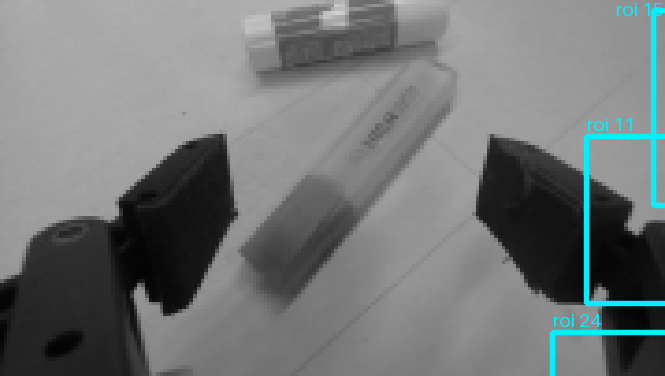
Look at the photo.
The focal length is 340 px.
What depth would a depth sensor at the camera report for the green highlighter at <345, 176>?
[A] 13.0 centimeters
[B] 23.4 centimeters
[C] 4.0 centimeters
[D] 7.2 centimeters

A

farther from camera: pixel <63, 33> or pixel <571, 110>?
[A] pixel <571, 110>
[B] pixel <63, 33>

B

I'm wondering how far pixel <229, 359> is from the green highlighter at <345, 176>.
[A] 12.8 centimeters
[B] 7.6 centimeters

B

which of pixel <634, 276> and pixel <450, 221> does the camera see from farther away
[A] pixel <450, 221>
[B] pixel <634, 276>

A

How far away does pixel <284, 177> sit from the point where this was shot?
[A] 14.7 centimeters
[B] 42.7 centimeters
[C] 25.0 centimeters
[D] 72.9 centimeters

A

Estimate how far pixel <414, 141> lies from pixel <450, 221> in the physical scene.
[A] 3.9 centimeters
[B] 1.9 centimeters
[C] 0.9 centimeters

A

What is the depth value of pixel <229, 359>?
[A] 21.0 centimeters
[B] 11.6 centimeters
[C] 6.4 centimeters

B

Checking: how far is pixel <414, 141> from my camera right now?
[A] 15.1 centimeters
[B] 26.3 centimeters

A

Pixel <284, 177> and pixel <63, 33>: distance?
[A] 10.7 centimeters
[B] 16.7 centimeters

B

